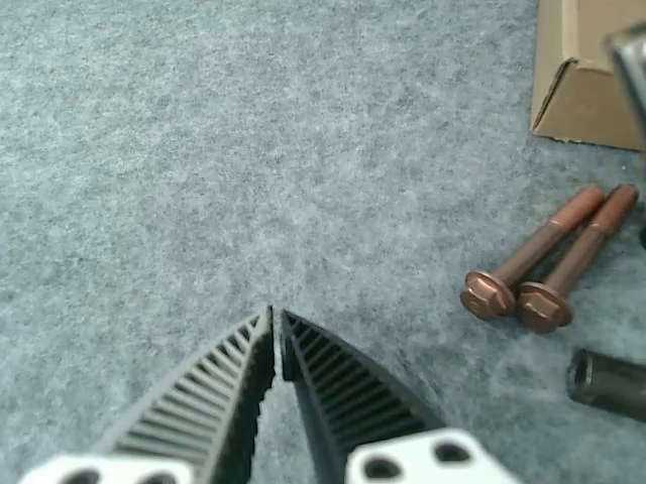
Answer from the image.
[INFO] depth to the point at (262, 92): 0.227 metres
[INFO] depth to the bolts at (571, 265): 0.163 metres
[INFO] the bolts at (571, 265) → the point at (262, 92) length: 0.159 metres
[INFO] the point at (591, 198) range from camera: 0.177 metres
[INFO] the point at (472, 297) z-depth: 0.161 metres
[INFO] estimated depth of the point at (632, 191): 0.176 metres
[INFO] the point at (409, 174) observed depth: 0.197 metres
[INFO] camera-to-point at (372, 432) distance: 0.084 metres
